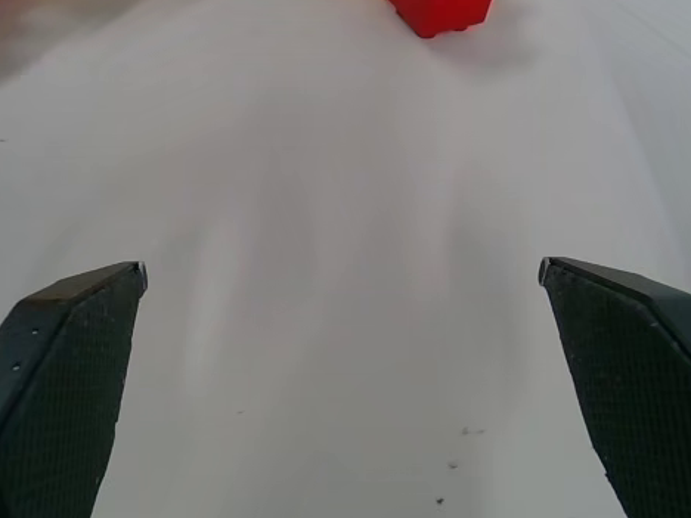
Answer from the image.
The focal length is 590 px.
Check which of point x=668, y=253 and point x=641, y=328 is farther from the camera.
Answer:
point x=668, y=253
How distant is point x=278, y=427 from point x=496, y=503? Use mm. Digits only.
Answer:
51
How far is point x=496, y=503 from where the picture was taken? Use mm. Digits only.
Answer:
131
